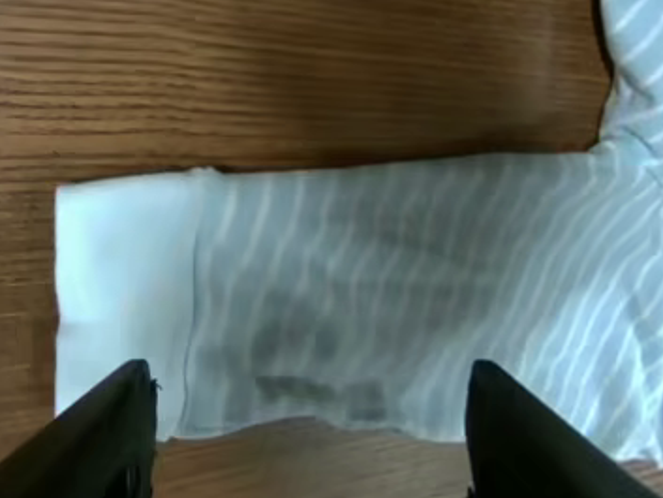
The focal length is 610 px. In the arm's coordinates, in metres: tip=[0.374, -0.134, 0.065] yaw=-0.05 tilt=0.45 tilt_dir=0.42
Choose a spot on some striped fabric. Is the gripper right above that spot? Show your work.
Striped fabric: at (308, 294)
Where the gripper would land: (198, 229)
Offset right in the image ≈ 0.033 m
Offset up in the image ≈ -0.026 m
Image right, in the arm's axes = (cos(yaw), sin(yaw)) = (cos(-0.05), sin(-0.05)) = (0.999, -0.050)
Image up, in the arm's axes = (-sin(yaw), cos(yaw)) = (0.050, 0.999)
Move = offset right × image right + offset up × image up = 0.033 × (0.999, -0.050) + (-0.026) × (0.050, 0.999) = (0.032, -0.028) m
Goal = tip + move = (0.374, -0.134) + (0.032, -0.028) = (0.406, -0.162) m
Length of the move = √(0.032² + (-0.028)²) = 0.043 m
Lined up (within 0.02 m)? 0.043 ≥ 0.02, so no
